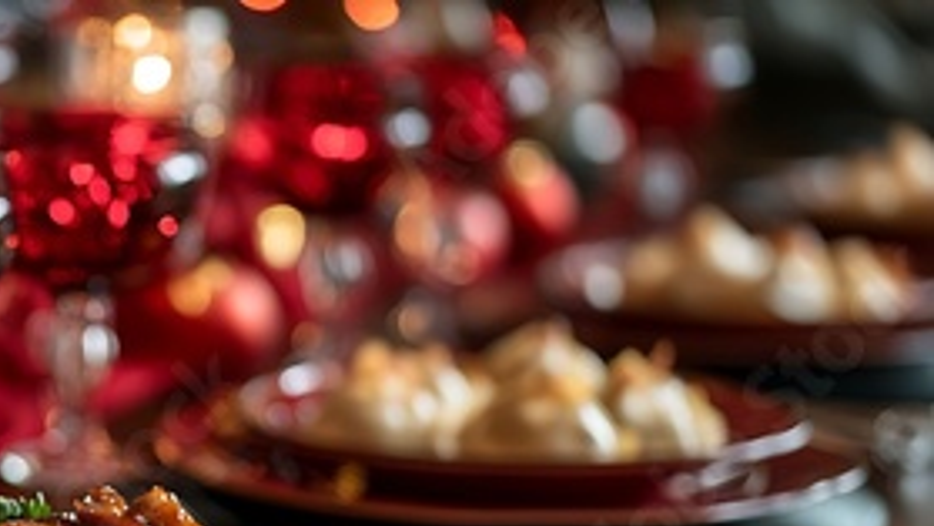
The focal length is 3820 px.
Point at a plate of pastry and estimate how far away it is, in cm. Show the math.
Pixel: (517, 420)
Opposite edges: (236, 407), (805, 427)
Span in pixels = √((805 - 236)² + (427 - 407)²) = 569 px
True span ≈ 22.5 cm
Depth = focal length × true span / span in pixels = 3820 × 22.5 / 569 = 151.1 cm
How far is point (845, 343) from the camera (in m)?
1.816
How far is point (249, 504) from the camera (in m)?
1.454
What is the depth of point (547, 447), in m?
1.468
